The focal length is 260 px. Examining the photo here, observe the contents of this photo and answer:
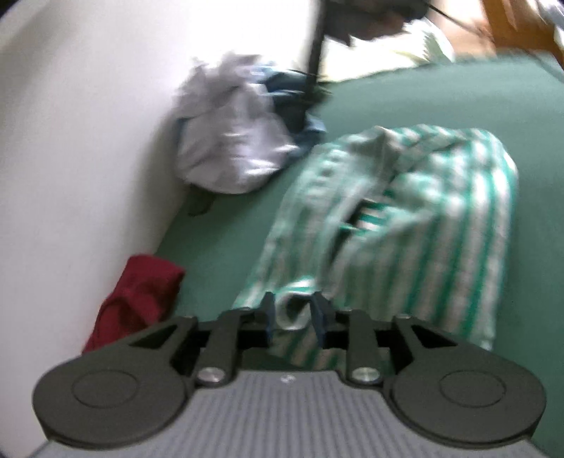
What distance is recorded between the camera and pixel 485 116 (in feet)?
0.826

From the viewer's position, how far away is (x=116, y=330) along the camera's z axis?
362 mm

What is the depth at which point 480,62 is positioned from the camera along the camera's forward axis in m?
0.301

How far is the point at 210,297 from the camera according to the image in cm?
36.0

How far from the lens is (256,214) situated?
1.323ft

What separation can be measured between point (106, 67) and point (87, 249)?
1.370ft

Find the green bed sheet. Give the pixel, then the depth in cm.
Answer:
(219, 229), 44.2 cm

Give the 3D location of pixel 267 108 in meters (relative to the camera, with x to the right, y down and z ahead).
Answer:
(-0.042, -0.238, 0.445)

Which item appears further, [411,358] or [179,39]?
[179,39]

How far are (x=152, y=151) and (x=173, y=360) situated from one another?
0.594 m

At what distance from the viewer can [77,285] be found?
1.339ft

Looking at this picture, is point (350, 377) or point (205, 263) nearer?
point (350, 377)

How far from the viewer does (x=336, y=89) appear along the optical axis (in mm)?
488

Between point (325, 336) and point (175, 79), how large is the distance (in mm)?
700

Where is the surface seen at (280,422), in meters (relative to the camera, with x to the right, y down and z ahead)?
(-0.002, 0.041, 0.047)

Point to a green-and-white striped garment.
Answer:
(405, 218)

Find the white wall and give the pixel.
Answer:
[71,141]

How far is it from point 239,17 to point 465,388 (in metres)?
1.022

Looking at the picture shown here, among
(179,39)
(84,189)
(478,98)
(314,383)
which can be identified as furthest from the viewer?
(179,39)

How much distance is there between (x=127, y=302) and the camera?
37.7cm
